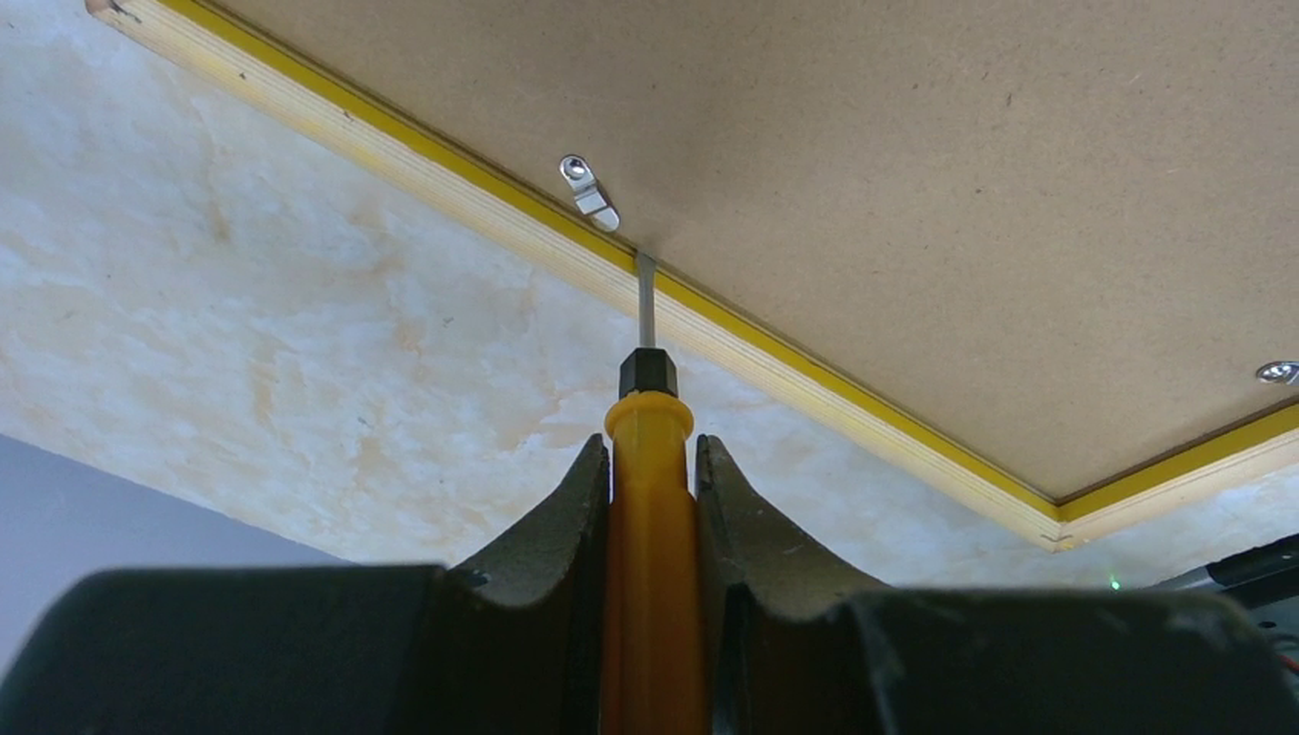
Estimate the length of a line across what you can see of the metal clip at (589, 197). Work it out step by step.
Actual size ~ 2.4 cm
Edge pixels: (563, 157), (611, 232)
Size in pixels = sqrt((611 - 563)**2 + (232 - 157)**2) = 89 px
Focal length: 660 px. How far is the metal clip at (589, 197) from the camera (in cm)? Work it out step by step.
Distance = focal length * actual size / size in pixels = 660 * 2.4 / 89 = 17.8 cm
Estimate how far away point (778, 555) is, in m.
0.087
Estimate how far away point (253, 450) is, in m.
0.333
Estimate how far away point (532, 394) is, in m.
0.262
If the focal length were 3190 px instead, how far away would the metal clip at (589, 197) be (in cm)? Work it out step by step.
Distance = focal length * actual size / size in pixels = 3190 * 2.4 / 89 = 86.0 cm
